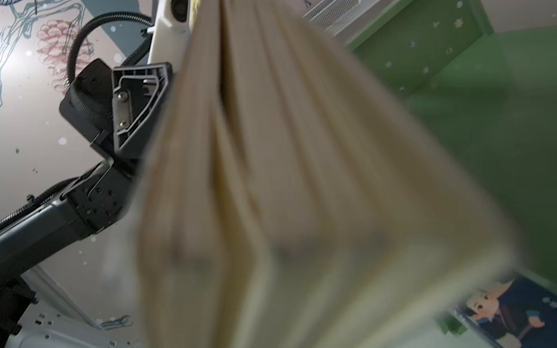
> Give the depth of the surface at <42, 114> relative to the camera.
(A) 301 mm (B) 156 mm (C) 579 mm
C
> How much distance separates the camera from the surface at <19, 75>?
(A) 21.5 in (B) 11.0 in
A
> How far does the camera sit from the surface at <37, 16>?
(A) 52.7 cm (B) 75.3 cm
A
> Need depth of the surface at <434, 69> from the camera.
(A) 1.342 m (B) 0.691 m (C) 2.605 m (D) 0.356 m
D
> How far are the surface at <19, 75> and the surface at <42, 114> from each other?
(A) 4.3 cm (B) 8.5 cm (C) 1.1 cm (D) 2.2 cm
B
